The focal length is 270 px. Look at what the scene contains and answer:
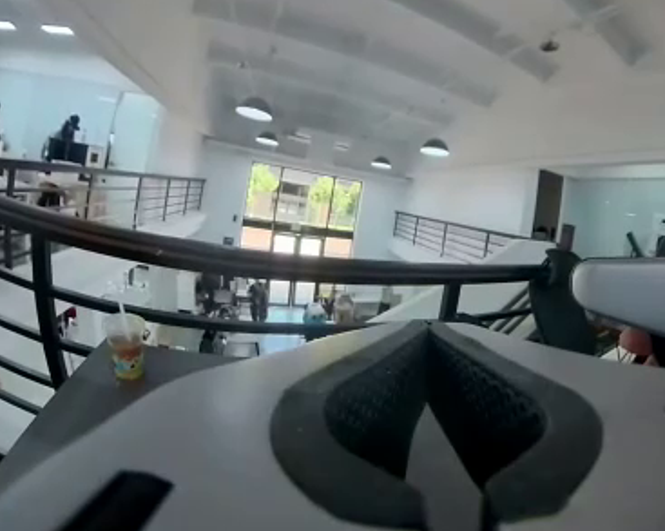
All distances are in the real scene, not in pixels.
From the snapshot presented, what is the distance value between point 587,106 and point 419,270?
428.4 cm

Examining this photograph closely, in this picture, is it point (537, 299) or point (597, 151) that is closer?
point (537, 299)

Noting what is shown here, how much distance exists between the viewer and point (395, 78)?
4.231 m

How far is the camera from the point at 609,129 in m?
2.158

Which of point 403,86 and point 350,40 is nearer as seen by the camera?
point 350,40

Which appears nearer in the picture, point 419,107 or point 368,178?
point 419,107

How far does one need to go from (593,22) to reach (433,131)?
472.5 cm

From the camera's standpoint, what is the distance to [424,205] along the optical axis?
637.2 cm

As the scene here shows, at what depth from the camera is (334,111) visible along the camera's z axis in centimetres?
596.5

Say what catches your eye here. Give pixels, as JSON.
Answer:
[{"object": "cup", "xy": [124, 347]}]

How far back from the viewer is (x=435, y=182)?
607.0cm

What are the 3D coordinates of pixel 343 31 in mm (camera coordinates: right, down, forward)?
(-85, -3632, 3429)

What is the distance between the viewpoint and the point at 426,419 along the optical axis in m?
0.635

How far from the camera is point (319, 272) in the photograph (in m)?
0.884

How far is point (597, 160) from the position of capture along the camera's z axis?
2449 mm

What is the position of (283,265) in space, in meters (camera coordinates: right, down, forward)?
(-0.145, 0.002, 0.865)

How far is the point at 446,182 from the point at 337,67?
11.460ft

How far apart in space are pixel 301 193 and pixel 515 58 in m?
5.671
